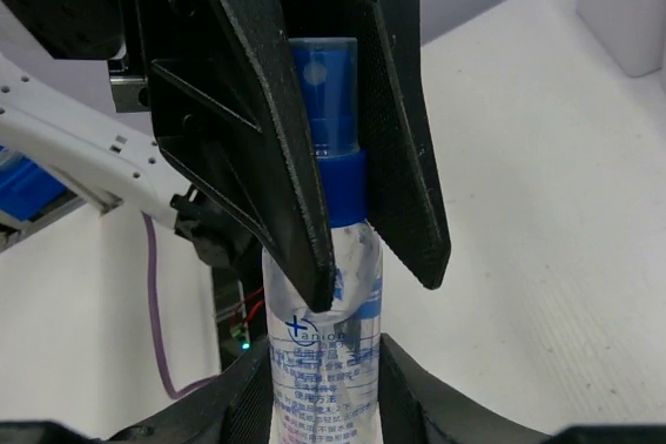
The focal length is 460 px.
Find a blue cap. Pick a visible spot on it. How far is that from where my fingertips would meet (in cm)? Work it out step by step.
Where the fingertips would meet: pixel (325, 333), depth ≈ 14.9 cm
Blue cap: pixel (324, 61), depth ≈ 9.6 cm
Ahead = object depth − fingertip depth = 9.6 − 14.9 = -5.3 cm
Right of the fingertips ≈ 0.0 cm
Down from the fingertips ≈ -6.3 cm
Straight-line distance = √(ahead² + right² + down²) = √((-5.3)² + 0.0² + (-6.3)²) = 8.2 cm
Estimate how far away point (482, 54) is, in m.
0.553
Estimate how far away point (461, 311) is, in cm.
40.7
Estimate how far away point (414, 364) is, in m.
0.110
